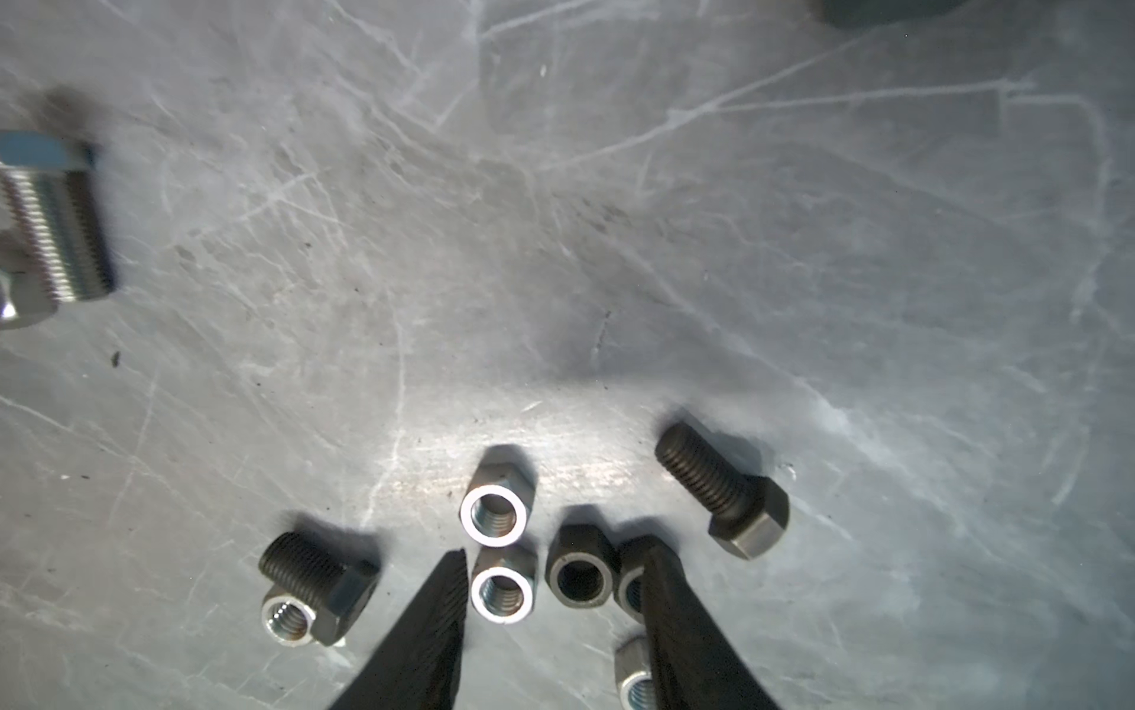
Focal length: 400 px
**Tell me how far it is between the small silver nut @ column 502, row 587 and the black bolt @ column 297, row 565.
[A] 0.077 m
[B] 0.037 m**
A

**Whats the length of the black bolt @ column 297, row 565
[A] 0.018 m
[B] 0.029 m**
B

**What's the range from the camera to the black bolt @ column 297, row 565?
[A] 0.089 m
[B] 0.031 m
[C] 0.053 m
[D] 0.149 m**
D

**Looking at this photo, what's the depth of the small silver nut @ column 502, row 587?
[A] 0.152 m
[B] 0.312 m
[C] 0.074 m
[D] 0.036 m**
A

